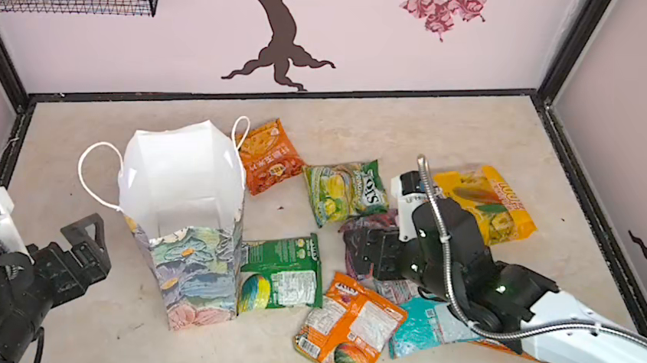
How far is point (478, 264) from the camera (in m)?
0.62
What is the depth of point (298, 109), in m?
1.23
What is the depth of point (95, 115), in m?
1.21
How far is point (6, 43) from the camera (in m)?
1.15
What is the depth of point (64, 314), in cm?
92.0
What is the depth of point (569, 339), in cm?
52.6
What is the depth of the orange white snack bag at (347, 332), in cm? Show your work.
Opposite edges: (312, 311), (382, 354)
Physical size ~ 12.4 cm
Size in pixels = sqrt((382 - 312)**2 + (354 - 311)**2) = 82 px
Focal length ~ 560 px
Depth = focal length * physical size / size in pixels = 560 * 12.4 / 82 = 84.7 cm
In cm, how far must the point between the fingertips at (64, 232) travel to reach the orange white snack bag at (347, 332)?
45.6
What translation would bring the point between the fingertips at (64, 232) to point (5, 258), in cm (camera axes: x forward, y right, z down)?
-20.3, 2.3, -1.0
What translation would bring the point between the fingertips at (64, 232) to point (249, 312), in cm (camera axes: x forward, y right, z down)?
24.1, 21.6, 16.7
